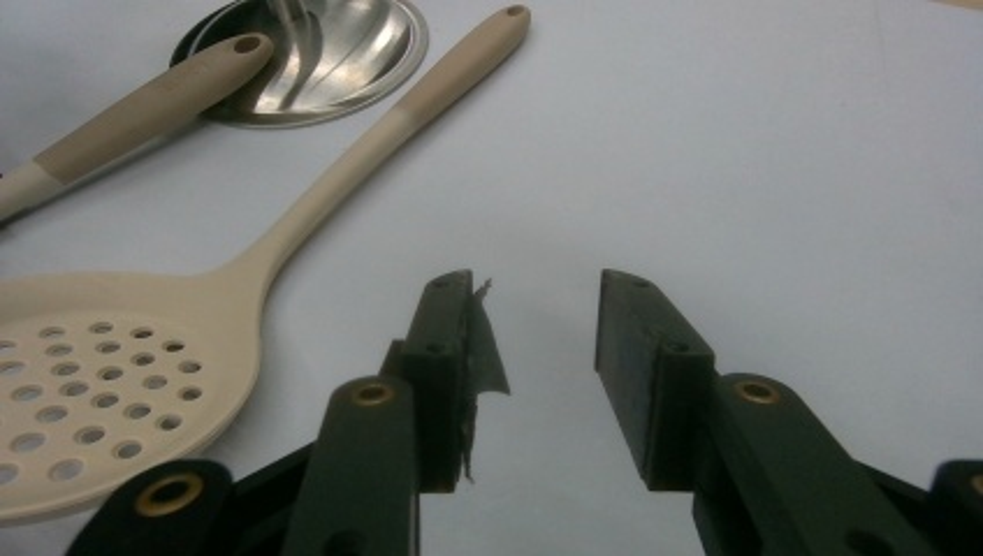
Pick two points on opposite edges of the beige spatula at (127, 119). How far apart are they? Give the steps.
Real span: about 2.1 cm
Opposite edges: (116, 102), (143, 143)
Apparent span = sqrt((143 - 116)^2 + (143 - 102)^2) = 49 px
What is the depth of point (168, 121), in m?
0.240
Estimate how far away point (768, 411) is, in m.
0.066
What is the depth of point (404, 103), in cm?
23.5
